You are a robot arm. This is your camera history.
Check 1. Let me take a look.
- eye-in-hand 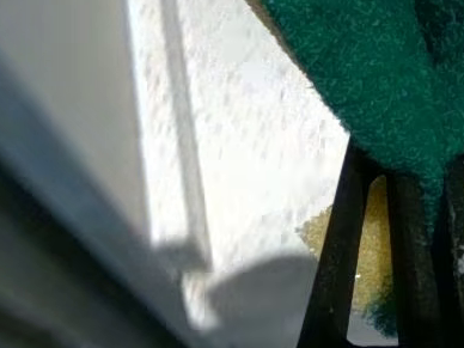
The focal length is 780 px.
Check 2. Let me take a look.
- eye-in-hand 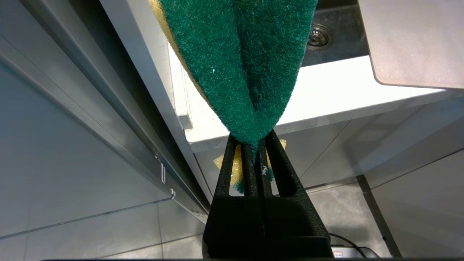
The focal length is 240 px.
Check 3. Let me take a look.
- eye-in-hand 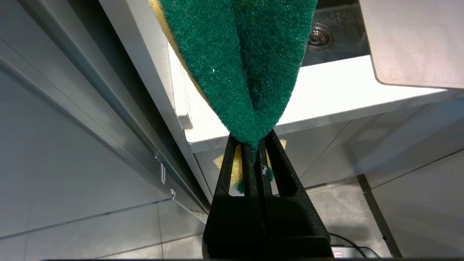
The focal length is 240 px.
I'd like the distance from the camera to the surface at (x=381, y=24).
~43.6 centimetres
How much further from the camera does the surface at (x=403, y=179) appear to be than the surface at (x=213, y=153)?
~43.5 centimetres
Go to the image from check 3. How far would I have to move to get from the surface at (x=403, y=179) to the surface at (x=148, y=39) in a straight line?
~98.2 centimetres
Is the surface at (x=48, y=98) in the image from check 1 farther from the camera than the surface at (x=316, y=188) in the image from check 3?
no
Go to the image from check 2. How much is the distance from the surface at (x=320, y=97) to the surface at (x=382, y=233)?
~99.8 centimetres
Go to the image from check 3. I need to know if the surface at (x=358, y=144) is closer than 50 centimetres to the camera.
no
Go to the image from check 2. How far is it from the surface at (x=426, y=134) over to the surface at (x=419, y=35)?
~35.0 centimetres
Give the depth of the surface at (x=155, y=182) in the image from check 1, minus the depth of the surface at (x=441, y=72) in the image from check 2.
-11.3 centimetres
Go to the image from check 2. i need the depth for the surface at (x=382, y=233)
~106.0 centimetres
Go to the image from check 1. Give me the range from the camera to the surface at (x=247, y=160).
~34.8 centimetres
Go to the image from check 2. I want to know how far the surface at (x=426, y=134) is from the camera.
~66.6 centimetres
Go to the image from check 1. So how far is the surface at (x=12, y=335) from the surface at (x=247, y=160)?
~12.1 centimetres
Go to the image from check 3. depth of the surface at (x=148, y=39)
~20.9 centimetres
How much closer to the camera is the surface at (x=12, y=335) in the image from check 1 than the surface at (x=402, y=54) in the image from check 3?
13.4 centimetres
